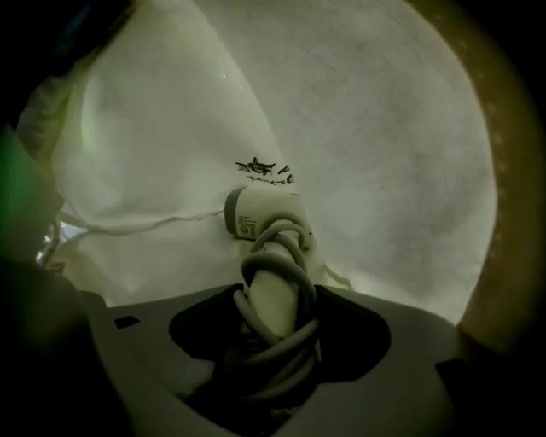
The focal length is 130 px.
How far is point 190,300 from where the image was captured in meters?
0.06

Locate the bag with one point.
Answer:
[384,154]

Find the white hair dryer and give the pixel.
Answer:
(264, 213)
